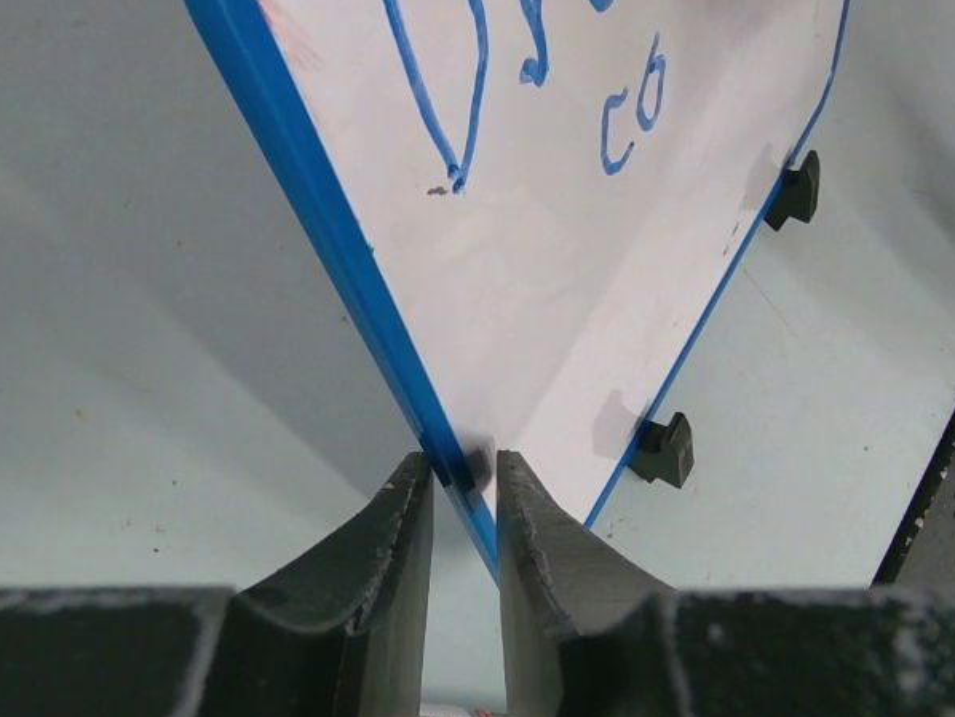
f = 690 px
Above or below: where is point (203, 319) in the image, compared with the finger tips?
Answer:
above
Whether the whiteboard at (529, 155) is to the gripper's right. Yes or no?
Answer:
yes
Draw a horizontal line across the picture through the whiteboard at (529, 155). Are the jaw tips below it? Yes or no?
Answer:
yes
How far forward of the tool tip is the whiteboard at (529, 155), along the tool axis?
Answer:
approximately 2.9cm
